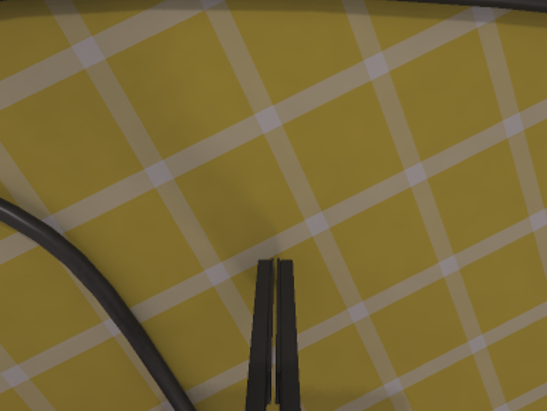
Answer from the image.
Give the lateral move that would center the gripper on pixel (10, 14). left 6.0 cm
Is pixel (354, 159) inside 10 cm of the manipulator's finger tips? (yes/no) yes
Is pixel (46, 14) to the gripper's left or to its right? left
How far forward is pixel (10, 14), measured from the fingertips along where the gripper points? 1.8 cm
